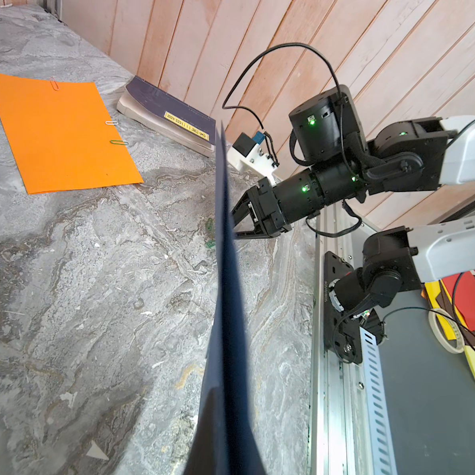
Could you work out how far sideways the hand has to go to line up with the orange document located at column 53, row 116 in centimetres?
Left: 25 cm

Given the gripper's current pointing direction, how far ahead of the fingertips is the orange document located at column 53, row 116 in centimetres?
About 37 cm

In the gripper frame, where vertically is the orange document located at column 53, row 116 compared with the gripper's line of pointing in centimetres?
Up: 7 cm

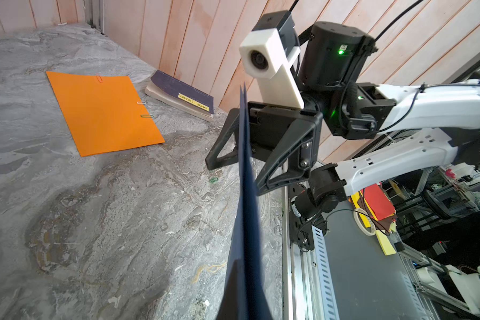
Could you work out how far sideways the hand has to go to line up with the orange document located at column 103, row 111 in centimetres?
Left: 29 cm

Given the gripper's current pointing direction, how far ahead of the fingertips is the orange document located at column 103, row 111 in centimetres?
About 32 cm

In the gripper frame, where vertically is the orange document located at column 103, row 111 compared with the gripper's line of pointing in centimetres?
Up: 1 cm

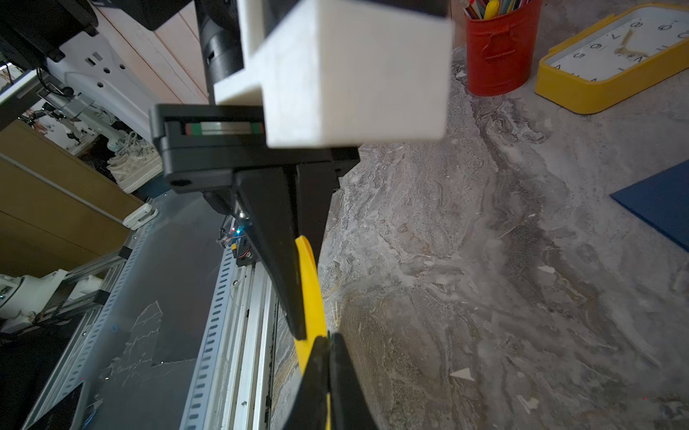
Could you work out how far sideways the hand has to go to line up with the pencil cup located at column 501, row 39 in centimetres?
Right: 24 cm

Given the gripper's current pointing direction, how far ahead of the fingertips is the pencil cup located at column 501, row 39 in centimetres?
About 35 cm

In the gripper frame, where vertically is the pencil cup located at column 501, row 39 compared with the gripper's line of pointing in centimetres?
Up: 14 cm

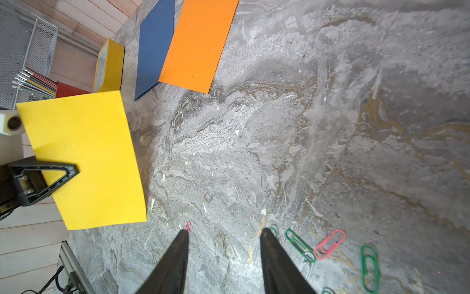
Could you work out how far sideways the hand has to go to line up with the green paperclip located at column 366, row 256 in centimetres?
Right: 10 cm

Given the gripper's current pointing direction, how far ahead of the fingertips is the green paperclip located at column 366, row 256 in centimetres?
About 1 cm

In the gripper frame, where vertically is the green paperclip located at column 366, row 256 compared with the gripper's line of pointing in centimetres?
Down: 3 cm

